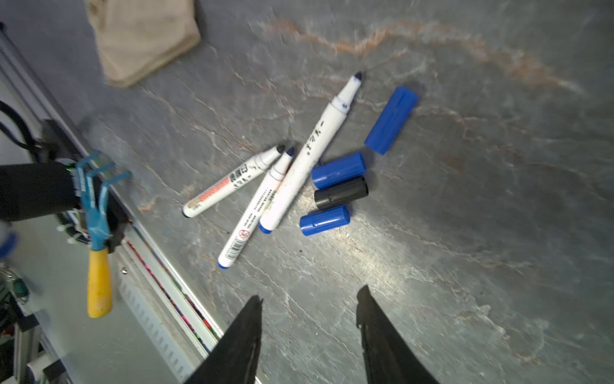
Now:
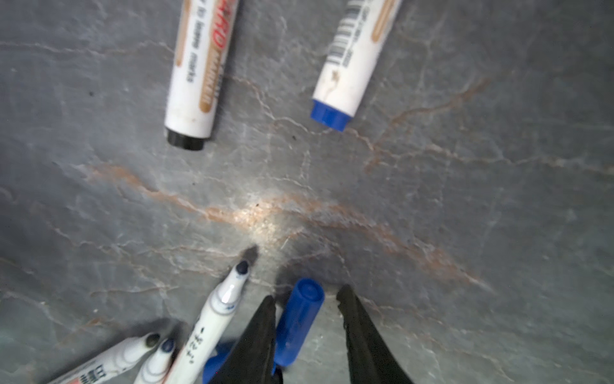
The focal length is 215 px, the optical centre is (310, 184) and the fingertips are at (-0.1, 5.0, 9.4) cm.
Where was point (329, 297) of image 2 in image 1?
[419, 111]
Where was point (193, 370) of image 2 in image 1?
[309, 160]
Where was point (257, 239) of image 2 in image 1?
[368, 63]
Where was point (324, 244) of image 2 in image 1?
[422, 61]
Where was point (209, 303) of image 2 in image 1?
[330, 103]
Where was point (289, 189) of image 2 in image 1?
[400, 17]
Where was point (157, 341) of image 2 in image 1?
[283, 149]
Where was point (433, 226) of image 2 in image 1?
[524, 32]
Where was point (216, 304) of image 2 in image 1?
[335, 103]
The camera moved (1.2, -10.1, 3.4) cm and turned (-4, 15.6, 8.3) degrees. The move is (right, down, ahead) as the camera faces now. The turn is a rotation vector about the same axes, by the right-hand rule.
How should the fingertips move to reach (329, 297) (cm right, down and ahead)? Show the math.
Match in image 1: (419, 111)
Lens distortion: small
With the camera's turn undone = (419, 111) rotated by (4, -15.6, -8.3) degrees = (343, 91)
Shift in y = 91 - 297 = -206 px
Pixels from centre = 91 - 184 = -93 px
Depth = (focal length * move down - pixels from centre * move ahead) / shift = (215 * (-10.1) - (-93) * 3.4) / (-206) = (-2171.5 - (-316.2)) / (-206) = -1855.3 / (-206) = 9.0 cm
Right of the camera: about 0.8 cm
Down from the camera: about 4.4 cm
Offset = (right, down, depth) - fingertips = (0.8, 4.4, 9.0) - (-0.1, 5.0, 9.4) = (0.9, -0.6, -0.4) cm
Between the fingers? yes
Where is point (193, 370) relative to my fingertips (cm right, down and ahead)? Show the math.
Match in image 1: (309, 160)
Lens distortion: small
With the camera's turn undone = (309, 160) rotated by (4, -15.6, -8.3) degrees = (244, 148)
Shift in y = 148 - 370 = -222 px
Pixels from centre = 148 - 184 = -36 px
Depth = (focal length * move down - pixels from centre * move ahead) / shift = (215 * (-10.1) - (-36) * 3.4) / (-222) = (-2171.5 - (-122.4)) / (-222) = -2049.1 / (-222) = 9.2 cm
Right of the camera: about -5.1 cm
Down from the camera: about 7.4 cm
Offset = (right, down, depth) - fingertips = (-5.1, 7.4, 9.2) - (-0.1, 5.0, 9.4) = (-5.0, 2.4, -0.2) cm
Between the fingers? no
